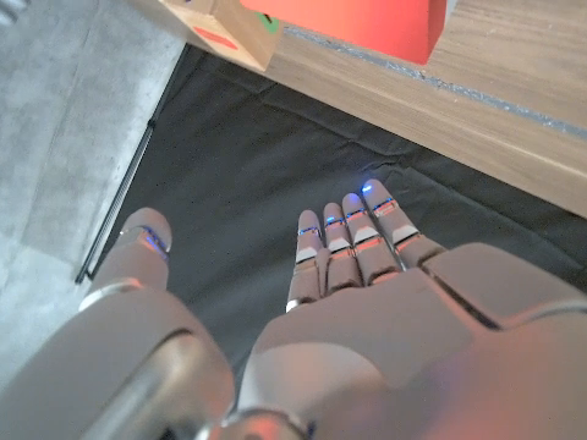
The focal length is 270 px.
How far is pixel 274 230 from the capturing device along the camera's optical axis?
0.662m

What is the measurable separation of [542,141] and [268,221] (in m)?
0.521

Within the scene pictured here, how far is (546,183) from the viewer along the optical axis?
0.418m

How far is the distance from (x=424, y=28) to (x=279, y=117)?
0.552 m

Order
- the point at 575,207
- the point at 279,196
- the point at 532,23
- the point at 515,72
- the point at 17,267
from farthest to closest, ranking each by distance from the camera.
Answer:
the point at 17,267 → the point at 279,196 → the point at 575,207 → the point at 515,72 → the point at 532,23

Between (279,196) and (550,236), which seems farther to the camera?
(279,196)

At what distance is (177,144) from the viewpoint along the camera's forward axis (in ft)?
2.547

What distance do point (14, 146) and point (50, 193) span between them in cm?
11.9

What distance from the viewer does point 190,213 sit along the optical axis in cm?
75.4

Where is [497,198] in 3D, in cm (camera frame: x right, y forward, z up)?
(40.2, 50.4, 3.9)

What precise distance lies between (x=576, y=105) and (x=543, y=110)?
0.038 metres

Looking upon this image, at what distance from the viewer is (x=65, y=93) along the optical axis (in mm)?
662

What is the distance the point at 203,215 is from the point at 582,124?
722 mm

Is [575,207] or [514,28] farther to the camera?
[575,207]

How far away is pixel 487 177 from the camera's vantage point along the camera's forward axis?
51.8 centimetres

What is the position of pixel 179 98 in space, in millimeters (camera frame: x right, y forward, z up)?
(-307, 780, 303)

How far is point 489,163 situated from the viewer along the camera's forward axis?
1.530ft

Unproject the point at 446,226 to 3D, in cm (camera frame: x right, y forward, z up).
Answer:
(31.9, 53.7, -1.3)

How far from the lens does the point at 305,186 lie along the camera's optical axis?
64.4 centimetres

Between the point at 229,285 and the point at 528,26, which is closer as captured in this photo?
the point at 528,26

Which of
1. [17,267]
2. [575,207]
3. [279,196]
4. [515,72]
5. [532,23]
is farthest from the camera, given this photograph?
[17,267]

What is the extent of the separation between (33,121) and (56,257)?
32.9cm

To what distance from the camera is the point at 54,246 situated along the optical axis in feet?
2.553
